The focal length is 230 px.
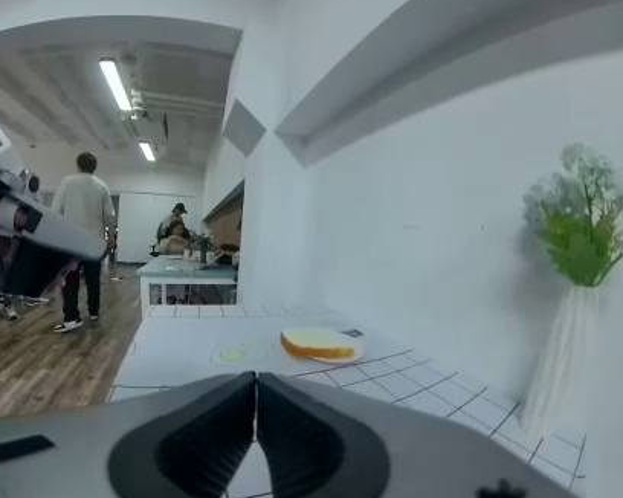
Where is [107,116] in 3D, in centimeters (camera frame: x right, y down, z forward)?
(-386.2, -274.0, 308.8)

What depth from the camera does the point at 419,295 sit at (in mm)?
538

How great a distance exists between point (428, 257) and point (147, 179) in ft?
18.61

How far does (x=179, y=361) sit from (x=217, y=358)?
0.07 meters

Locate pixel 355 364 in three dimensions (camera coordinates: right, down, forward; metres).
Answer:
(0.093, 0.226, 0.437)

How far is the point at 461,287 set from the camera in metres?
0.45

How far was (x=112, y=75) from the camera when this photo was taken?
1714mm

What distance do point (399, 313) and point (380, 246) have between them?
7.35 inches

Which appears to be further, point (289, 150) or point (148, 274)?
point (148, 274)

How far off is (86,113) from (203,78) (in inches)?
113.97

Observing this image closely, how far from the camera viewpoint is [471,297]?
432 millimetres

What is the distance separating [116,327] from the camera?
5.298 feet

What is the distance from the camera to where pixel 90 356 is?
108.8cm

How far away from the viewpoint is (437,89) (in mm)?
490

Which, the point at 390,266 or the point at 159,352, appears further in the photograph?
the point at 390,266

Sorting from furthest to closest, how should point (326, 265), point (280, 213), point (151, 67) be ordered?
1. point (151, 67)
2. point (280, 213)
3. point (326, 265)

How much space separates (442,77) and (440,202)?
0.31m

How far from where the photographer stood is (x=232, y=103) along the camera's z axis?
3.229 feet

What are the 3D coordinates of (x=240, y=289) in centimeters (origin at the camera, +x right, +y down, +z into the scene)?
(-39.3, 22.9, 123.8)

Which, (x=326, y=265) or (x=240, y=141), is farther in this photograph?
(x=240, y=141)

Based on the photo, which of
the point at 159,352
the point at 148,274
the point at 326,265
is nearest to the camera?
the point at 159,352

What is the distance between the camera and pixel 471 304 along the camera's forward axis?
0.43 metres

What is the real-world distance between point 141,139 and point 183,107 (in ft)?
5.89
